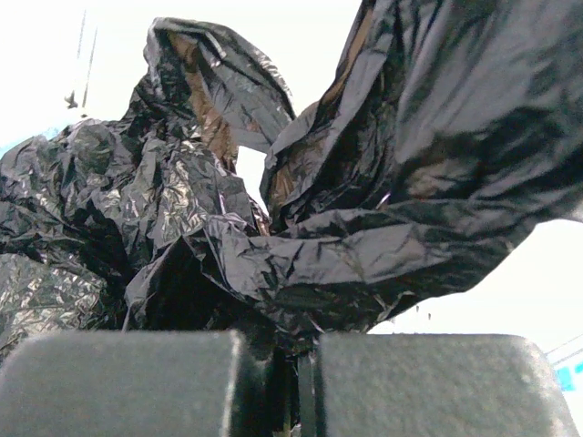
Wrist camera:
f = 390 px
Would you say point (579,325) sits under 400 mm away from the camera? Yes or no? no
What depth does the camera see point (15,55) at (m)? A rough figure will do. 0.59 m
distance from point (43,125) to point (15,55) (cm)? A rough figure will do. 11 cm
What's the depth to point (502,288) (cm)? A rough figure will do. 71 cm
